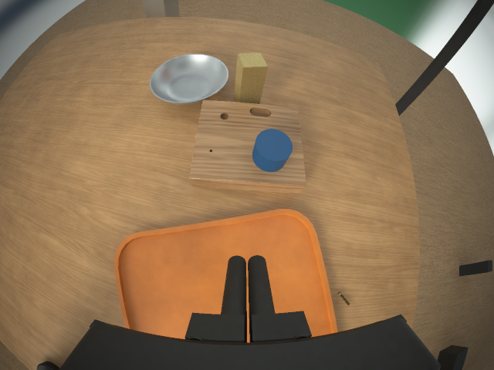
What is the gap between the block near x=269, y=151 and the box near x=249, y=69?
0.6 cm.
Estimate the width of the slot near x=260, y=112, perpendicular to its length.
1.8 cm.
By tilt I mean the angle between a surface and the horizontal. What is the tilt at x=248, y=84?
90 deg.
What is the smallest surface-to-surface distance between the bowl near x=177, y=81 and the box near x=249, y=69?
1.7 cm.
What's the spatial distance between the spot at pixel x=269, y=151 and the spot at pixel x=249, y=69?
13.3 cm.
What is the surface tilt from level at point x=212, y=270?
0 deg.
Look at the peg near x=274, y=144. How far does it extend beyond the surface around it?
3.4 cm.
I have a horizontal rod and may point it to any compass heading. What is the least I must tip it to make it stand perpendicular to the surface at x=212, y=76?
56 deg.
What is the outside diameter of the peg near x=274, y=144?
5.1 cm.
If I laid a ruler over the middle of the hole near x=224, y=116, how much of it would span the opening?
1.4 cm.
